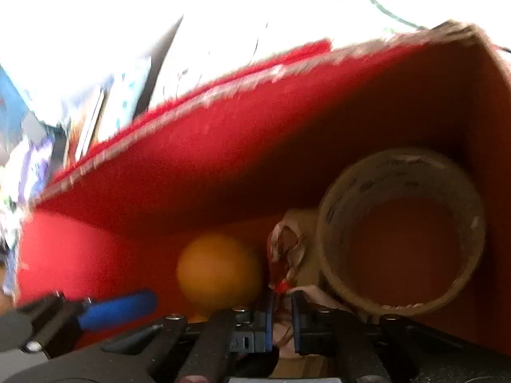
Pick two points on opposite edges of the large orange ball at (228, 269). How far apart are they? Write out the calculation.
True size ≈ 5.2 cm
Opposite edges: (176, 278), (262, 264)
Size in the image = sqrt((262 - 176)^2 + (278 - 264)^2) = 87 px
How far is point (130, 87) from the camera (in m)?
0.405
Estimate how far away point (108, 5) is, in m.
0.347
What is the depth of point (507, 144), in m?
0.069
